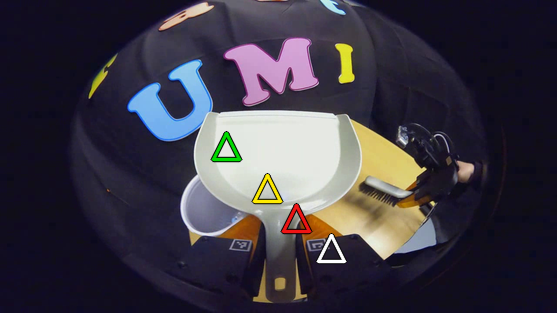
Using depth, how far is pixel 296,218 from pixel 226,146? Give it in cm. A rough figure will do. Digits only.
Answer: 11
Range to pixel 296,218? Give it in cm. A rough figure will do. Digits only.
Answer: 11
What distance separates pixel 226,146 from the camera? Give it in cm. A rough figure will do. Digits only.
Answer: 15
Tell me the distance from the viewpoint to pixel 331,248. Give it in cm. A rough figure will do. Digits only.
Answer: 6
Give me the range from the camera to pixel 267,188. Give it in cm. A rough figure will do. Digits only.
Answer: 15
